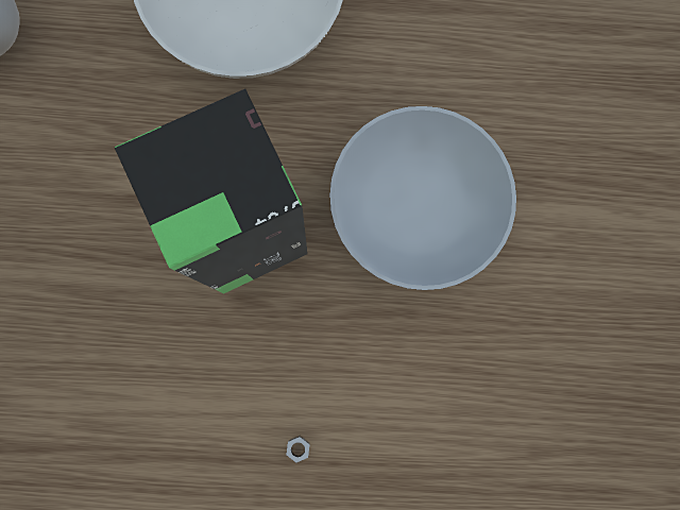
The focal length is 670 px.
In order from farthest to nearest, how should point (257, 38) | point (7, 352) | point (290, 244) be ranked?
1. point (257, 38)
2. point (7, 352)
3. point (290, 244)

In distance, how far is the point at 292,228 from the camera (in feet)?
1.231

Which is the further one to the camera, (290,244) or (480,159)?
(480,159)

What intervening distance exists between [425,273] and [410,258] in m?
0.019

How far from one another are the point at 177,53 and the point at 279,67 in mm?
78

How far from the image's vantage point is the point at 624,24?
0.546 meters

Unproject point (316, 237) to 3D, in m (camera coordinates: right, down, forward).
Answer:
(-0.018, -0.014, 0.516)

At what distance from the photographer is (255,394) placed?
50.0 cm

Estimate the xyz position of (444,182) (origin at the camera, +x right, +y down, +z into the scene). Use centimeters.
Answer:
(8.2, -5.7, 52.1)

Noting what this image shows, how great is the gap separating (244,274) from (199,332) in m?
0.074

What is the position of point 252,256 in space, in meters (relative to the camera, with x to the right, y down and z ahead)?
(-0.053, 0.001, 0.402)

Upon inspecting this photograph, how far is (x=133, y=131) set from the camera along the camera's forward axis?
52.1 centimetres

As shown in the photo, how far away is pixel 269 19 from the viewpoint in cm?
53.2

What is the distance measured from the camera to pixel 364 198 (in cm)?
51.4

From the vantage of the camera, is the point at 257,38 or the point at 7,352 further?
the point at 257,38

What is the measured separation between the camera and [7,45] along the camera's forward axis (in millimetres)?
499

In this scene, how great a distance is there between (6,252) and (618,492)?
0.496 meters

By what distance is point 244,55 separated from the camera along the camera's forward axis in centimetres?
52.5

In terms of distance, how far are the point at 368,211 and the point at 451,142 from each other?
0.270 ft

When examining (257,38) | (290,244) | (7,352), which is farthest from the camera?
(257,38)

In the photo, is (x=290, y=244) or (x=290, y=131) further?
(x=290, y=131)

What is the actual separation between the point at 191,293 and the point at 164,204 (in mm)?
195

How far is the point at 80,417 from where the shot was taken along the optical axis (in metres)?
0.494
